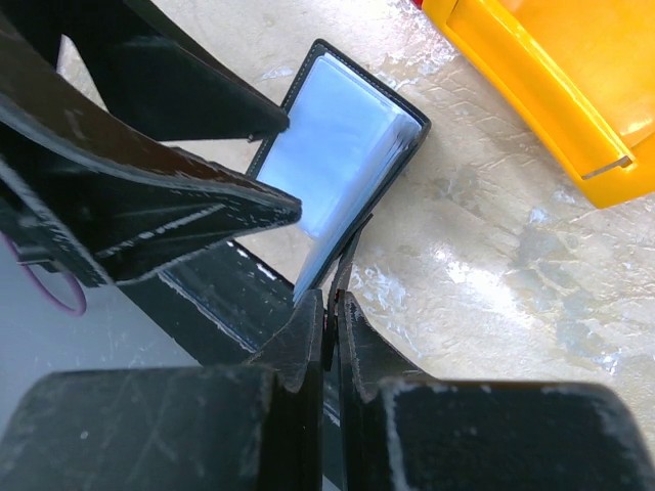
What depth would a depth sensor at the camera report for the surface at (279, 148) (centimeters)? Round it.
=> approx. 25 centimetres
What distance separates the surface at (234, 140) from the camera (centimeters)? Round it.
=> approx. 28 centimetres
For this image, is the surface at (148, 237) less than 25 centimetres away from the camera? Write 1 for yes and 0 for no.
=> 1
How much distance separates the camera from the surface at (156, 202) (centimeters)? Round it.
=> approx. 14 centimetres
Which is closer to the camera if you compare the surface at (95, 362) and the surface at (586, 243)?
=> the surface at (586, 243)
Would the surface at (591, 363) be more than 42 centimetres from the camera in this shot? Write 1 for yes and 0 for no.
=> 0
Distance, the surface at (234, 140) to the surface at (279, 148) (centimeters)? Round it.
=> approx. 5 centimetres
Length of the straight line joining the surface at (95, 362) and the surface at (591, 363) (centimeters)? Round it.
=> approx. 42 centimetres
